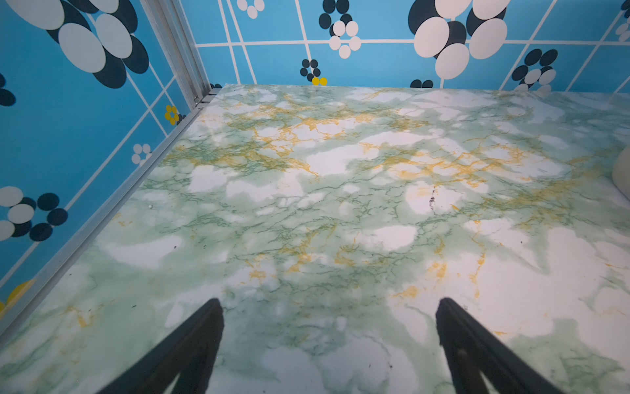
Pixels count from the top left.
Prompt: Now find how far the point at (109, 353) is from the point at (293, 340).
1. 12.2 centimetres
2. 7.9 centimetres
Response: 1

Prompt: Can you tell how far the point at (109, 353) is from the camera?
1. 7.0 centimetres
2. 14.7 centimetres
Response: 2

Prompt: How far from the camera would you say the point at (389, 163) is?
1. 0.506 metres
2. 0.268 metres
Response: 2

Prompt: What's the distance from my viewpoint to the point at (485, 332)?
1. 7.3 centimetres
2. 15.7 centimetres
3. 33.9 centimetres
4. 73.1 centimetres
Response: 1

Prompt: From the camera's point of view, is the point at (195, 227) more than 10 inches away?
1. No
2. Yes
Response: 1

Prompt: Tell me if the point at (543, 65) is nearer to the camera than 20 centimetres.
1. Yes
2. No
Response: 2

